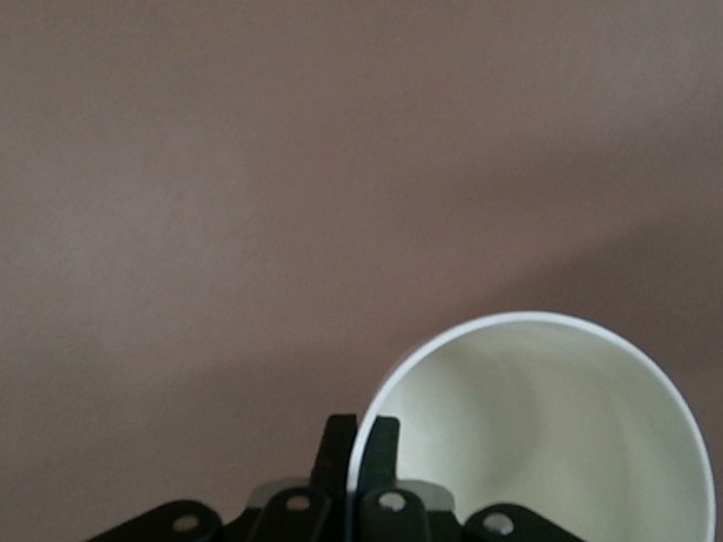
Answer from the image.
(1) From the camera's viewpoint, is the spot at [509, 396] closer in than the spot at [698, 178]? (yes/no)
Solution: yes
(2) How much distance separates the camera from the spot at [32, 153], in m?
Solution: roughly 0.317 metres
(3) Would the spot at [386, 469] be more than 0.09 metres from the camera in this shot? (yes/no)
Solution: yes
